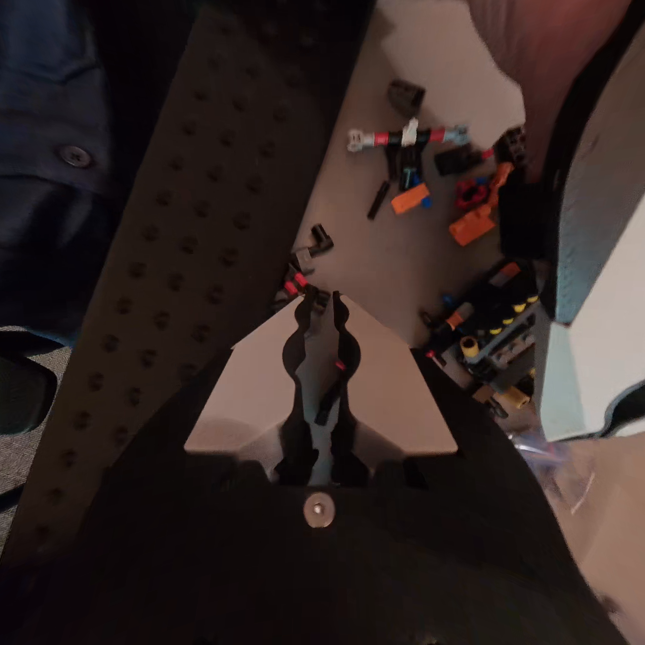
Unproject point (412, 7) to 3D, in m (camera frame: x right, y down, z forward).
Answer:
(0.058, -0.204, 0.176)

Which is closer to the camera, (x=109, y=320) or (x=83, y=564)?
(x=83, y=564)

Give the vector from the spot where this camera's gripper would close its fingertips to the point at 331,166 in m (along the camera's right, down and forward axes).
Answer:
(0.005, -0.084, 0.020)

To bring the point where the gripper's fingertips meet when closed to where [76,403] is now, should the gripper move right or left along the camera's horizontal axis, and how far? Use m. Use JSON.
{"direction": "left", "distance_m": 0.134}

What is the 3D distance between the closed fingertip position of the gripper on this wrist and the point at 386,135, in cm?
10.1

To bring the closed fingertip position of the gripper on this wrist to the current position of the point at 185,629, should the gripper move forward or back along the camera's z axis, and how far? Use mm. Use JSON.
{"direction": "back", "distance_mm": 115}

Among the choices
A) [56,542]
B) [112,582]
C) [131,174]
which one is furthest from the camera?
[131,174]

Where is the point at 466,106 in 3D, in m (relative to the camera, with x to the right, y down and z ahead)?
(0.091, -0.137, 0.172)

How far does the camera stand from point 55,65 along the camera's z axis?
15.5cm

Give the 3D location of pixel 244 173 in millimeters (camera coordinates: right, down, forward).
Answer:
(-44, -83, 151)

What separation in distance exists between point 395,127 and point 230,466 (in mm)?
204

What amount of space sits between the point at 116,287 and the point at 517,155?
0.803 ft

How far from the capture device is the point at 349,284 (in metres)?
0.17

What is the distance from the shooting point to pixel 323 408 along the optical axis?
15.7 centimetres

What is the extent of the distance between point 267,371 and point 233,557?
0.05 metres

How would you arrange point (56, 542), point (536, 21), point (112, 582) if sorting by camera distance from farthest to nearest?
point (56, 542)
point (536, 21)
point (112, 582)

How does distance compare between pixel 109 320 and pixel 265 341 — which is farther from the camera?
pixel 109 320

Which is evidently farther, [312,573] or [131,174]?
[131,174]

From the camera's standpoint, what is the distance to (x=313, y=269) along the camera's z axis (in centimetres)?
16.6

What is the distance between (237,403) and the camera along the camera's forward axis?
74 millimetres

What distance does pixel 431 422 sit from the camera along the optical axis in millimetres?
70

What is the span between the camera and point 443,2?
6.91 inches

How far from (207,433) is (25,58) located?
23.4 centimetres

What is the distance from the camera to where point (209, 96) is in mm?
155

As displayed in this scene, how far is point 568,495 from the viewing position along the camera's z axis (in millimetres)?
154

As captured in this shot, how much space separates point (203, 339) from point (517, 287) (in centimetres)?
16.5
